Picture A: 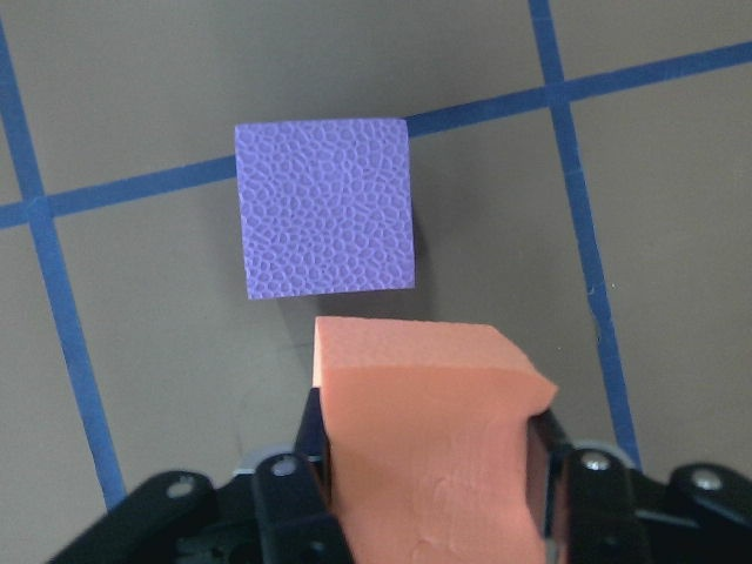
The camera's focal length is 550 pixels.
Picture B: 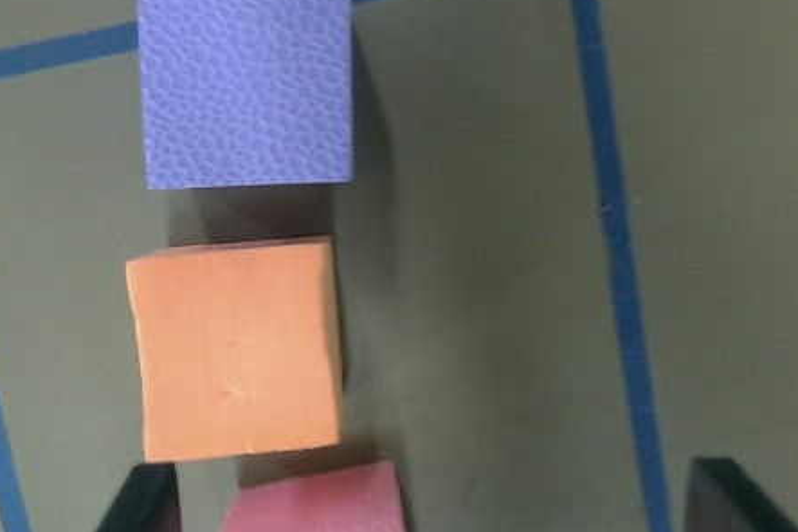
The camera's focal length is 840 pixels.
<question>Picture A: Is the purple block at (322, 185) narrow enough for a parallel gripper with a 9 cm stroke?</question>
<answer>yes</answer>
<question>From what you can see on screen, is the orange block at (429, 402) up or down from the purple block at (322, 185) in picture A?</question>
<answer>down</answer>
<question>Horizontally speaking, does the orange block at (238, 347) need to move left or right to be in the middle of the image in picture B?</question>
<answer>right</answer>
